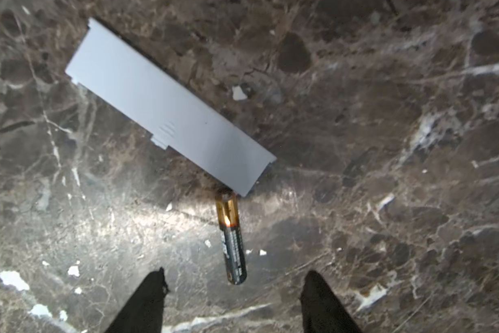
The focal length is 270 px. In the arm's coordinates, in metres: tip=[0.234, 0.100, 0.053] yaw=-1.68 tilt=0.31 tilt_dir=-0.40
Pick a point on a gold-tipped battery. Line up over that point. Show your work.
Gold-tipped battery: at (224, 198)
Spot straight below the gripper: (224, 226)
Offset right in the picture ≈ 0.001 m
Offset up in the picture ≈ 0.013 m
Picture right, in the arm's axes = (cos(yaw), sin(yaw)) = (cos(-1.68), sin(-1.68)) = (-0.109, -0.994)
Picture up, in the arm's axes = (-sin(yaw), cos(yaw)) = (0.994, -0.109)
Move = offset right · picture right + offset up · picture up = 0.001 · (-0.109, -0.994) + 0.013 · (0.994, -0.109) = (0.013, -0.002) m
New position = tip + move = (0.234, 0.100) + (0.013, -0.002) = (0.247, 0.098) m
Distance to move = √(0.013² + (-0.002)²) = 0.013 m
Already lined up (within 0.02 m)? 0.013 < 0.02, so yes
